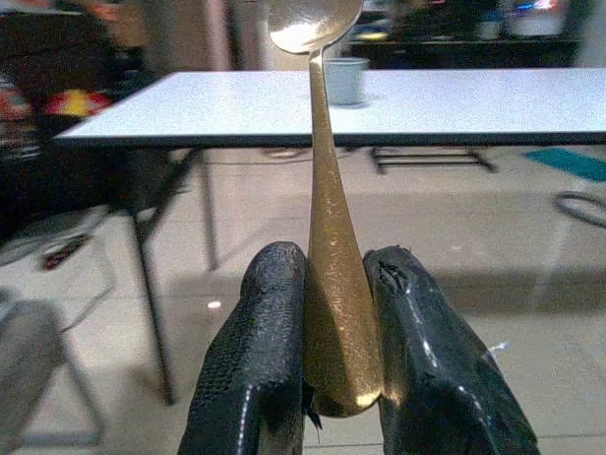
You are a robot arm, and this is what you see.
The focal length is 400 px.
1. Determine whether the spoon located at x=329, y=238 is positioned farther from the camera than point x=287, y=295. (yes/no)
Yes.
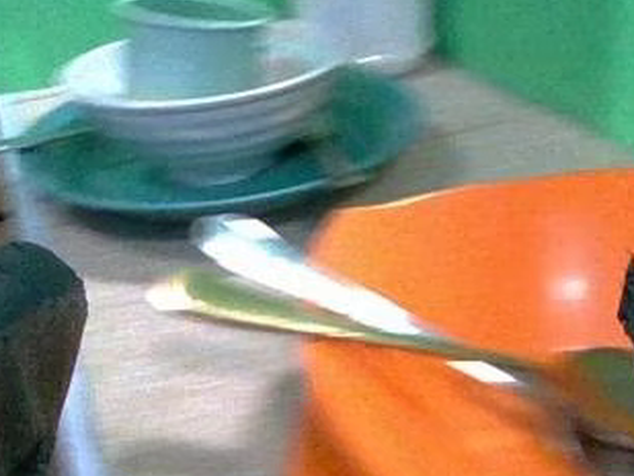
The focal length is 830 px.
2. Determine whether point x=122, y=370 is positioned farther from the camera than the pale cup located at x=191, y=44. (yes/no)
No.
